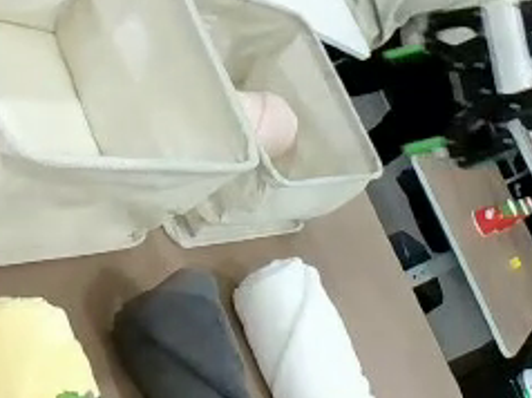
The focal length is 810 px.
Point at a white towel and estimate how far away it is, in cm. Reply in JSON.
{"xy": [296, 336], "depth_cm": 69.3}
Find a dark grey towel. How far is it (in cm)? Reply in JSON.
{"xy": [177, 347], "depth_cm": 53.1}
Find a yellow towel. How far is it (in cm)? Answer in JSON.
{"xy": [14, 354], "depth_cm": 40.1}
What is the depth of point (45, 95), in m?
0.626
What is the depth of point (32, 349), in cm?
40.7
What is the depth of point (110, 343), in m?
0.561
